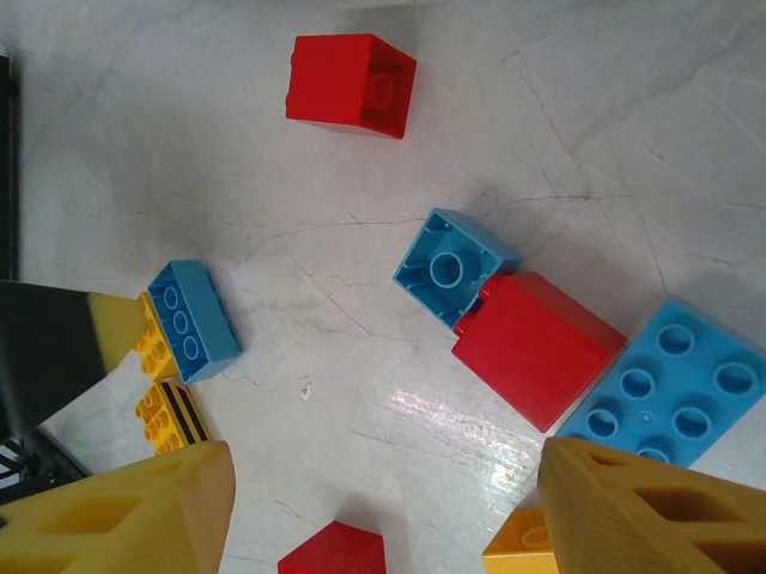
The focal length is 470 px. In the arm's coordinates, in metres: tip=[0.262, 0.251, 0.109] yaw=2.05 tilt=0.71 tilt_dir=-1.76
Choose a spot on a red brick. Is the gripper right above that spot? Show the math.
Red brick: pixel (539, 347)
Going straight down, the gripper lands at: (502, 391)
Gap right in the picture ≈ 0.012 m
Gap up in the picture ≈ 0.015 m
Picture right, in the arm's axes = (cos(yaw), sin(yaw)) = (cos(2.05), sin(2.05)) = (-0.461, 0.887)
Picture up, in the arm's axes = (-sin(yaw), cos(yaw)) = (-0.887, -0.461)
Move = gap right × picture right + gap up × picture up = 0.012 × (-0.461, 0.887) + 0.015 × (-0.887, -0.461) = (-0.019, 0.004) m
Goal = tip + move = (0.262, 0.251) + (-0.019, 0.004) = (0.243, 0.255) m
Distance to move = √((-0.019)² + 0.004²) = 0.019 m
Lined up (within 0.02 m)? 0.019 < 0.02, so yes
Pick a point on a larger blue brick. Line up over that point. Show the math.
Larger blue brick: pixel (670, 383)
Going straight down, the gripper lands at: (502, 391)
Gap right in the picture ≈ 0.045 m
Gap up in the picture ≈ 0.007 m
Picture right, in the arm's axes = (cos(yaw), sin(yaw)) = (cos(2.05), sin(2.05)) = (-0.461, 0.887)
Picture up, in the arm's axes = (-sin(yaw), cos(yaw)) = (-0.887, -0.461)
Move = gap right × picture right + gap up × picture up = 0.045 × (-0.461, 0.887) + 0.007 × (-0.887, -0.461) = (-0.027, 0.037) m
Goal = tip + move = (0.262, 0.251) + (-0.027, 0.037) = (0.235, 0.288) m
Distance to move = √((-0.027)² + 0.037²) = 0.046 m
Already lined up (within 0.02 m)? 0.046 ≥ 0.02, so no
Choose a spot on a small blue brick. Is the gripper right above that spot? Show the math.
Small blue brick: pixel (449, 263)
Going straight down, the gripper lands at: (502, 391)
Gap right in the picture ≈ -0.024 m
Gap up in the picture ≈ 0.041 m
Picture right, in the arm's axes = (cos(yaw), sin(yaw)) = (cos(2.05), sin(2.05)) = (-0.461, 0.887)
Picture up, in the arm's axes = (-sin(yaw), cos(yaw)) = (-0.887, -0.461)
Move = gap right × picture right + gap up × picture up = -0.024 × (-0.461, 0.887) + 0.041 × (-0.887, -0.461) = (-0.025, -0.040) m
Goal = tip + move = (0.262, 0.251) + (-0.025, -0.040) = (0.237, 0.211) m
Distance to move = √((-0.025)² + (-0.040)²) = 0.047 m
Lined up (within 0.02 m)? 0.047 ≥ 0.02, so no
